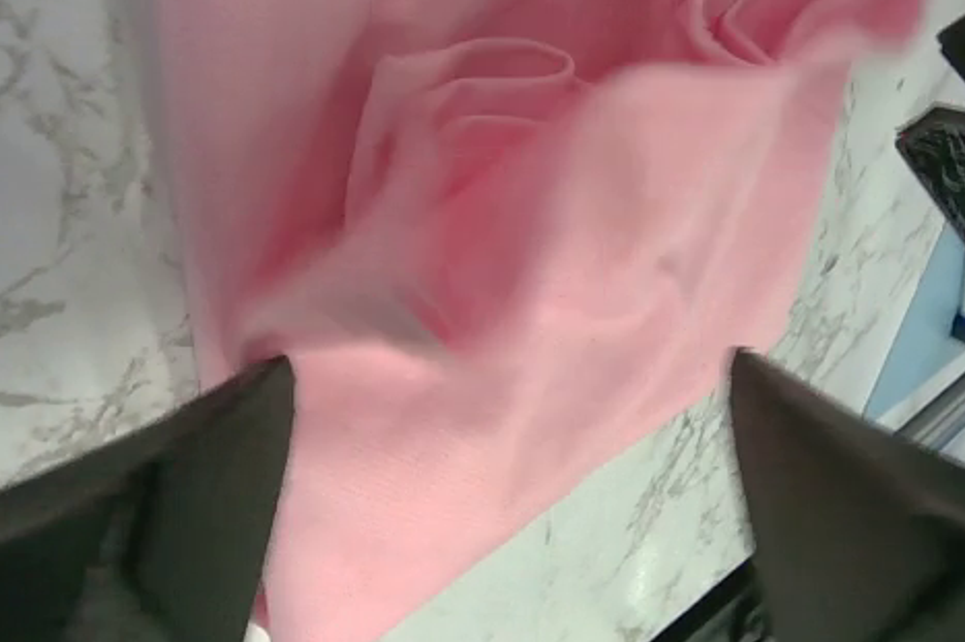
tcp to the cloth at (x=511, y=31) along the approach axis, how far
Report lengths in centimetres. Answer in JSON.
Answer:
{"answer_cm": 6.6}
